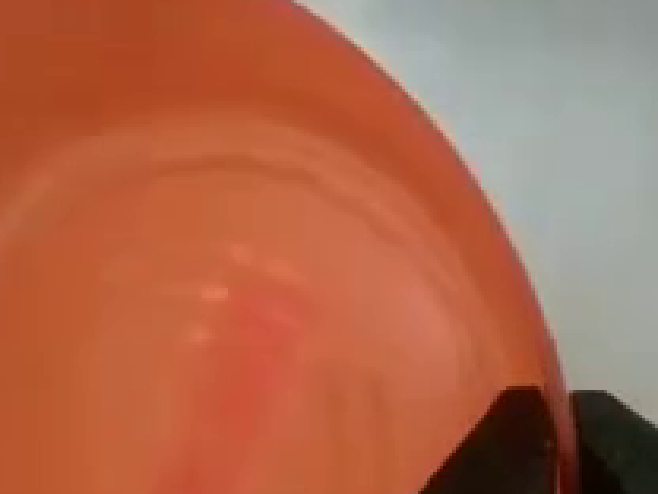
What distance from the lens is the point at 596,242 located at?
0.311 m

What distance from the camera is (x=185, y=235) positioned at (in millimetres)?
150

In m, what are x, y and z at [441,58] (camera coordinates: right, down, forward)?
(0.036, -0.059, 0.323)

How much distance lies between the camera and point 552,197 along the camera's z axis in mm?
314

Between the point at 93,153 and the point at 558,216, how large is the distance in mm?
193

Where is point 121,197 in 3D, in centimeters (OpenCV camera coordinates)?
(-2.9, -0.7, 15.2)

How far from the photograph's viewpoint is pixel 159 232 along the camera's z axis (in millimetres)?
151

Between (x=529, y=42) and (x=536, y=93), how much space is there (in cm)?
1.7

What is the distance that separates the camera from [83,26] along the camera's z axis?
0.136 m

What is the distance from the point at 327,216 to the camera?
0.143 metres

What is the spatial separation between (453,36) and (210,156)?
0.635 ft

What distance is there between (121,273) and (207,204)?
0.67 inches

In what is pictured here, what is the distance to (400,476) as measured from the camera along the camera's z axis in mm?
140

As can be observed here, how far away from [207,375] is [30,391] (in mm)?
28

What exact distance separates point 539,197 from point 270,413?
18.7 cm

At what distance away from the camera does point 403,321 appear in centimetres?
14.1

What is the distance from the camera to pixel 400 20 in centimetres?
32.5

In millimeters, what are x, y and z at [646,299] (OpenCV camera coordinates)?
(99, 16, 308)
